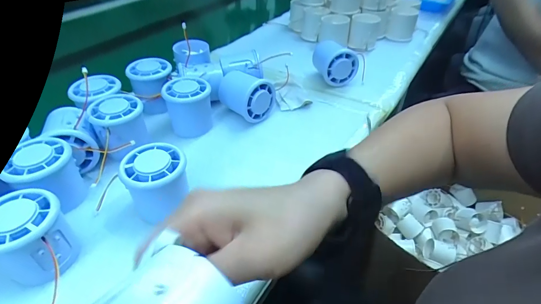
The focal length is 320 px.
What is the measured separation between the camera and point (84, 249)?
0.276 metres

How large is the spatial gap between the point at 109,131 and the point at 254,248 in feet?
0.834

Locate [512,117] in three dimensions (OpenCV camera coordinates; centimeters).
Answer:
(15.8, -2.3, 20.9)

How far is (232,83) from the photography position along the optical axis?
42.0 cm

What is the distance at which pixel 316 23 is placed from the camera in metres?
0.609

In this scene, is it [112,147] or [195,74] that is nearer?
[112,147]

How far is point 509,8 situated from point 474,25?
2.838 feet

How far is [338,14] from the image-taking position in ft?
1.995

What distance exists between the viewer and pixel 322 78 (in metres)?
0.491

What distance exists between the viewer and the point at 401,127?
0.265 metres

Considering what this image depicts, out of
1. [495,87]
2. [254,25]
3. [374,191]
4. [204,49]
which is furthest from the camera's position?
[254,25]

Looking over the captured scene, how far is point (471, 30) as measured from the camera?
5.086ft

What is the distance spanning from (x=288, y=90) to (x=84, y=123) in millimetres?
263

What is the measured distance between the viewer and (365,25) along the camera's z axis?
1.872ft

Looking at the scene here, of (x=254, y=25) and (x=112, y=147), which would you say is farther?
(x=254, y=25)

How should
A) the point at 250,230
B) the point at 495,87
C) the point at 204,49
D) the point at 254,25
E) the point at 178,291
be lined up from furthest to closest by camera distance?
the point at 254,25, the point at 495,87, the point at 204,49, the point at 250,230, the point at 178,291

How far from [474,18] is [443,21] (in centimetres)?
92.4

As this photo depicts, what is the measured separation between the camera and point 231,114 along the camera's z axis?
0.422m

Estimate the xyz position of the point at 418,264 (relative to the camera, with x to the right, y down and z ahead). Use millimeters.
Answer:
(297, 226, 641)

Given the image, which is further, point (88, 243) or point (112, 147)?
point (112, 147)

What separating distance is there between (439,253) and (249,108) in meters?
0.641

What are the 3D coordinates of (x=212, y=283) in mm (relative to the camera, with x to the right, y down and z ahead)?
(-22, 49, 119)

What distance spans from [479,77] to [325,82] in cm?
66.3
